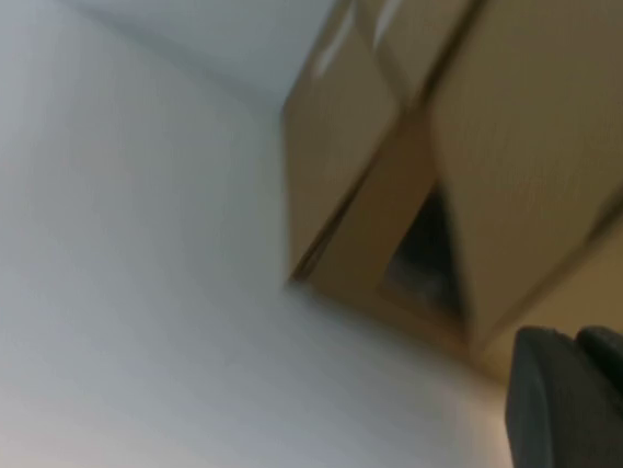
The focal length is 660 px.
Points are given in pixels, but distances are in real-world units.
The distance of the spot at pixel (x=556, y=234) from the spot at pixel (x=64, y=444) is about 0.22 m.
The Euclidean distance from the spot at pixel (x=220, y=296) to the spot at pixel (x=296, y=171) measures 0.19 m.
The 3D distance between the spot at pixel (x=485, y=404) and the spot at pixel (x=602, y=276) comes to 0.21 m.
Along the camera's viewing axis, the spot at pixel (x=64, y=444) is 0.26 m out.
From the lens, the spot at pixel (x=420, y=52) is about 0.42 m away.
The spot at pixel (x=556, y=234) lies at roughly 0.28 m from the camera.
